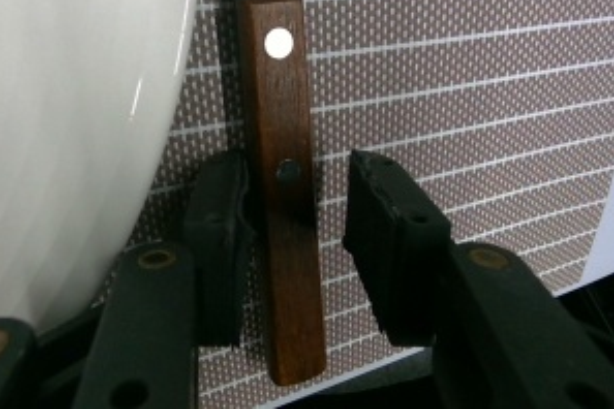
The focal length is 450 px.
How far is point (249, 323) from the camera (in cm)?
12.3
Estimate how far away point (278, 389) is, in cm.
13.6
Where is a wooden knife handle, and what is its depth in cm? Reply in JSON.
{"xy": [273, 73], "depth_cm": 9.1}
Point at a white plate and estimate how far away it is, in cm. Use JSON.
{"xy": [9, 19], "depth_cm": 5.8}
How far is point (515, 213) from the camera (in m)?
0.147
